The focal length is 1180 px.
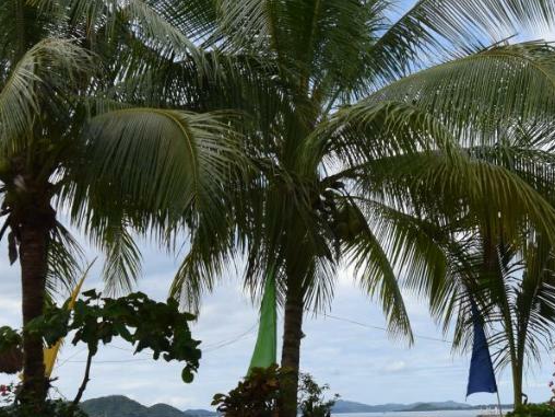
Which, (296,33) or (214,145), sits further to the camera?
(296,33)

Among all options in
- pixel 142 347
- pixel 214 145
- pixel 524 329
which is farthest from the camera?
pixel 524 329

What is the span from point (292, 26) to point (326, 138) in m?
1.40

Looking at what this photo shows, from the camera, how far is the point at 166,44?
11.4m

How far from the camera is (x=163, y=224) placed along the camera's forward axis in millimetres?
11309

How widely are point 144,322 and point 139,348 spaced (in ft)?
0.93

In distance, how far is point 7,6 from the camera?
12698mm

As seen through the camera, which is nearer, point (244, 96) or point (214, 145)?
point (214, 145)

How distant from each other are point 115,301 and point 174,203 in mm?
2625

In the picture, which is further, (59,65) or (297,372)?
(297,372)

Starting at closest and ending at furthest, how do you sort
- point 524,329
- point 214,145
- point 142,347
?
point 214,145
point 142,347
point 524,329

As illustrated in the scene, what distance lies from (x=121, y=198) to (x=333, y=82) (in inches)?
115

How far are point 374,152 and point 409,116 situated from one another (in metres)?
1.11

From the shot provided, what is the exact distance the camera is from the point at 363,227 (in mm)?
13642

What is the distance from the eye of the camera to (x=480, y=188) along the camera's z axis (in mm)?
11593

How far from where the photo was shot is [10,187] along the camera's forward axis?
12.7 metres

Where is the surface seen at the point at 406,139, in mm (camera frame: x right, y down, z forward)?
(1328, -704, 12144)

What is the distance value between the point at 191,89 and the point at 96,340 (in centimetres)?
288

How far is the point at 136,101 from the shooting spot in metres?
12.4

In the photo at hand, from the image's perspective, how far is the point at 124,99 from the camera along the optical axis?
12.4 m

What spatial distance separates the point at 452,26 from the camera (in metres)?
13.2

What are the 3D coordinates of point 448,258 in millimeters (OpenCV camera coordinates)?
(2038, 601, 14048)

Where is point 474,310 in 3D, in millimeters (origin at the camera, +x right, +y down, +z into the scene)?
(2437, 1257, 14544)
